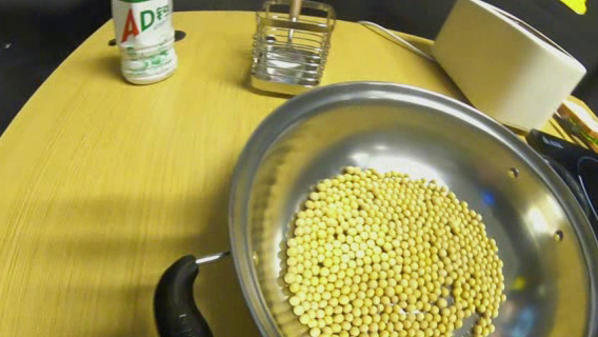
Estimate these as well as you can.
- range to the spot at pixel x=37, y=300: 6.3 in
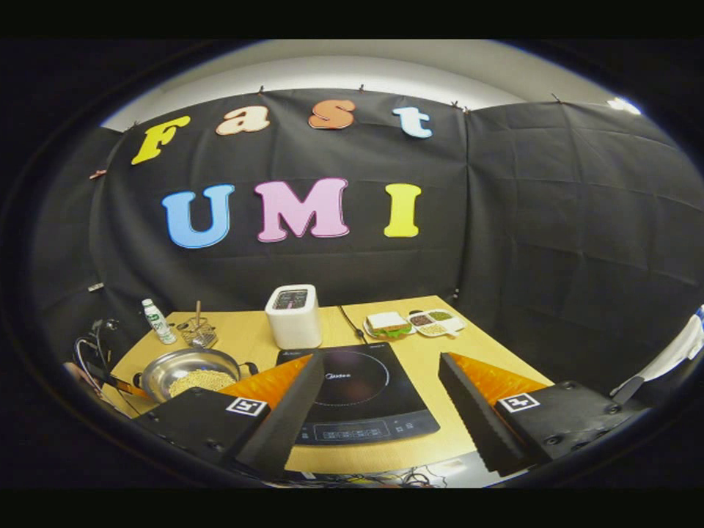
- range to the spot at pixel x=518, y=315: 30.9 in
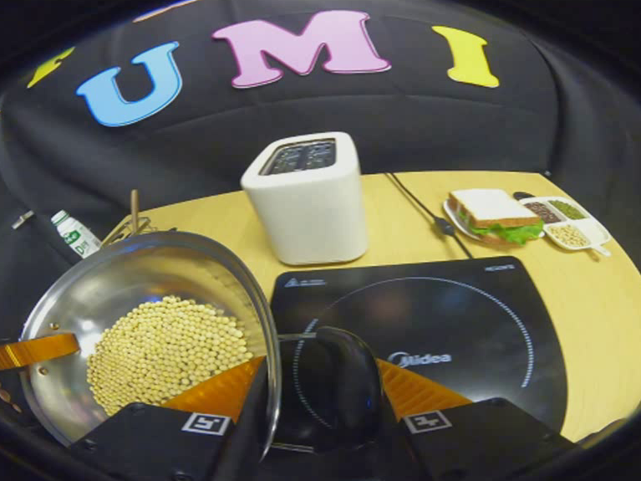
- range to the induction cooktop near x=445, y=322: 7.1 in
